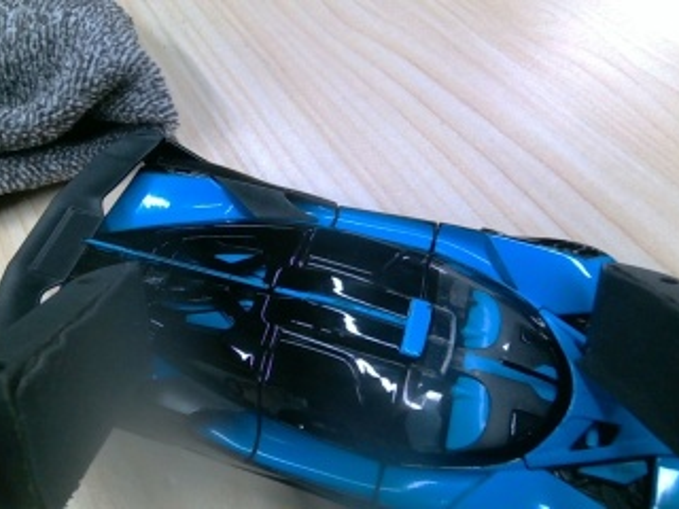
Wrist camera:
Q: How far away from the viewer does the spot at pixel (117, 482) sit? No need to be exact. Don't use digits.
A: Eleven centimetres.
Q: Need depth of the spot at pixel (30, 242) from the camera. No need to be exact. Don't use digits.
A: Ten centimetres.
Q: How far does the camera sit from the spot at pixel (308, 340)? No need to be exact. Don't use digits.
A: Nine centimetres.
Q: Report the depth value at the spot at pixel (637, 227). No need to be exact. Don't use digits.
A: Fourteen centimetres.
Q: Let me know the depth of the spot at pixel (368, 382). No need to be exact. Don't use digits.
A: Nine centimetres.
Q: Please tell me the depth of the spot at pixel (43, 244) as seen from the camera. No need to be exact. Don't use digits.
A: Ten centimetres.
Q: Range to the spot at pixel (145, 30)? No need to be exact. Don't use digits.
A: Twenty centimetres.
